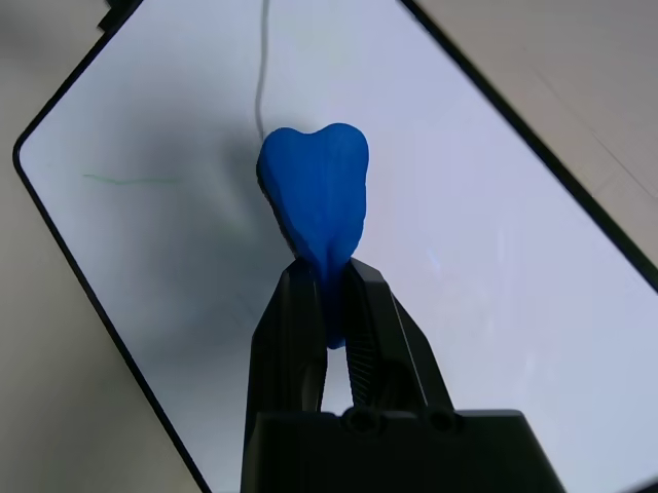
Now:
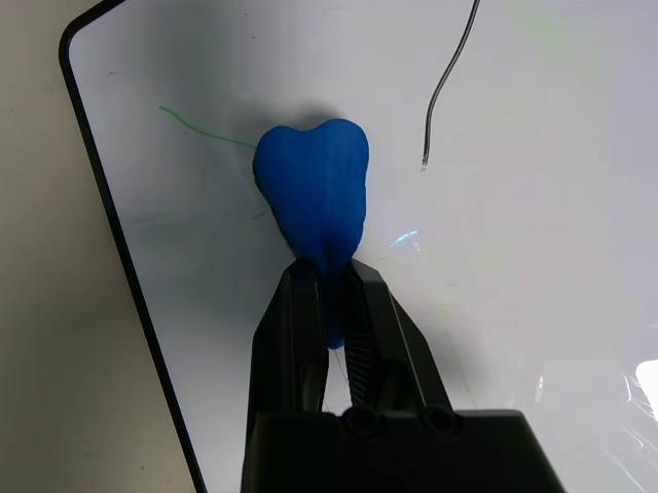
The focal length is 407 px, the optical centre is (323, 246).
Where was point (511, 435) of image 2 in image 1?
on the gripper
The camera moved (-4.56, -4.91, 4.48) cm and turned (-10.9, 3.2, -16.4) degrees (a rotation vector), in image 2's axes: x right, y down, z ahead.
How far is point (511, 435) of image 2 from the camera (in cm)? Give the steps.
In image 1: it moves with the camera, so can't triangulate
Depth ≈ 6.8 cm
